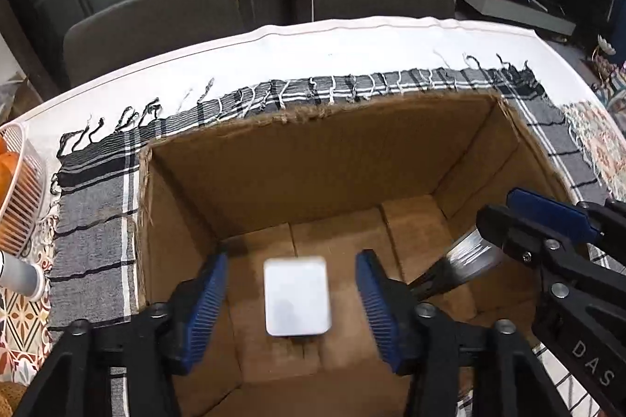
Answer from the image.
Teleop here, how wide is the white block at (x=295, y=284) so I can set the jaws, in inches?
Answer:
1.8 in or so.
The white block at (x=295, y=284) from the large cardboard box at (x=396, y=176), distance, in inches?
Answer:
Just about 4.6 in.
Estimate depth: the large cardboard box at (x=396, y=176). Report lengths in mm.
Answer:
Looks like 222 mm.
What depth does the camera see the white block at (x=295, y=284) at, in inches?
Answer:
7.8 in, roughly.
